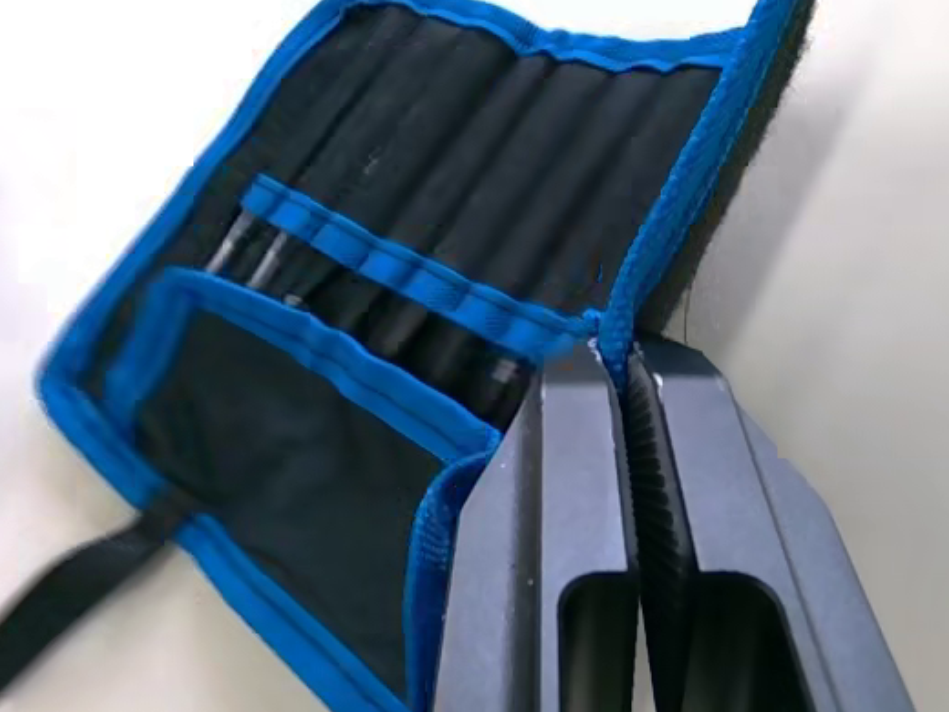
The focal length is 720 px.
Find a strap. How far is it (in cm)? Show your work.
Location: (95, 568)
Edge pixels: (51, 568), (89, 610)
Apparent size = √((89 - 51)² + (610 - 568)²) = 57 px
Real size ≈ 1.5 cm
Distance = focal length · real size / apparent size = 720 · 1.5 / 57 = 18.9 cm
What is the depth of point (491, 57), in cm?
20.5
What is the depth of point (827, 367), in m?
0.158
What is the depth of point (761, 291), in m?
0.167
